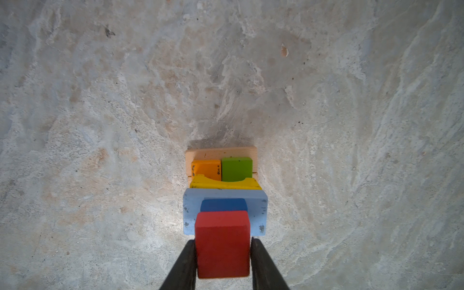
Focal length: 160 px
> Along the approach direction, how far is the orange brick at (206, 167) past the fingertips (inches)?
2.9 inches.
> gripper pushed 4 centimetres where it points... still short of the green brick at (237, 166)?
Yes.
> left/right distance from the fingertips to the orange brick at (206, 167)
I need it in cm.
1.4 centimetres to the left.
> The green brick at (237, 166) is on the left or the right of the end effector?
Right.
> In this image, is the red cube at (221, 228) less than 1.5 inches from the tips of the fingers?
Yes.
